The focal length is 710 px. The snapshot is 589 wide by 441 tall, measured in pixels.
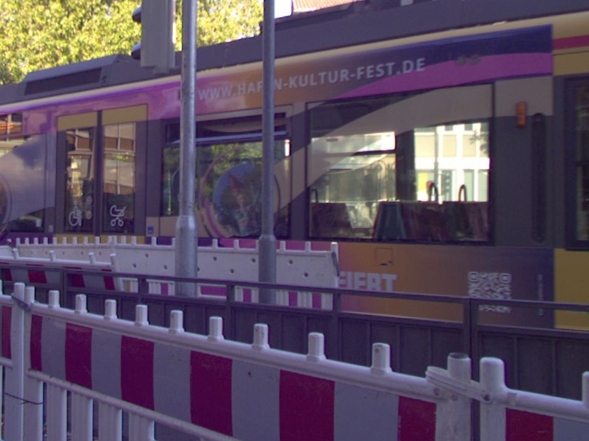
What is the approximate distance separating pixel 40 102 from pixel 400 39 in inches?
187

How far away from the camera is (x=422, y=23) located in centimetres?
637

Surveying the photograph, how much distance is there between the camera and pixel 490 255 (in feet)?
19.7

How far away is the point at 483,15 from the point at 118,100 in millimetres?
3927

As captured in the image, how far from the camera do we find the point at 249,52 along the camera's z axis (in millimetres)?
7196

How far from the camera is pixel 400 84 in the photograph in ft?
20.6

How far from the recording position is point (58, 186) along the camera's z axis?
8.26 m

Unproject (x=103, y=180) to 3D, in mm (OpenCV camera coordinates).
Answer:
(-2217, -445, 7990)

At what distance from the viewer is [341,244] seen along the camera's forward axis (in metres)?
6.51

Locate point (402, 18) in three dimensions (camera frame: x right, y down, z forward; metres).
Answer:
(0.90, -1.72, 6.45)

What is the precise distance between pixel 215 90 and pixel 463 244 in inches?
111

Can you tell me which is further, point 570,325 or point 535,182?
point 535,182

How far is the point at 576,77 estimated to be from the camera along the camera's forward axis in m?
5.78

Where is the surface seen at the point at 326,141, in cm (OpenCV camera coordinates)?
(26, -69, 651)

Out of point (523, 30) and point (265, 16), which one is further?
point (523, 30)

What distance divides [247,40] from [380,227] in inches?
89.3

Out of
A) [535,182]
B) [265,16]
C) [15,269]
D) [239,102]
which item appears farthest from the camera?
[239,102]

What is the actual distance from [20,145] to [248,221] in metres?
3.72

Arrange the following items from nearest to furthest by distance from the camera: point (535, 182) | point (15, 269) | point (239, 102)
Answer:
1. point (15, 269)
2. point (535, 182)
3. point (239, 102)

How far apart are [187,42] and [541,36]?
278cm

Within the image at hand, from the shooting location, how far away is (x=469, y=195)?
6043 millimetres

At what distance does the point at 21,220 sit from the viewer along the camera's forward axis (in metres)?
8.74

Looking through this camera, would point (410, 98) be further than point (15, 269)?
Yes
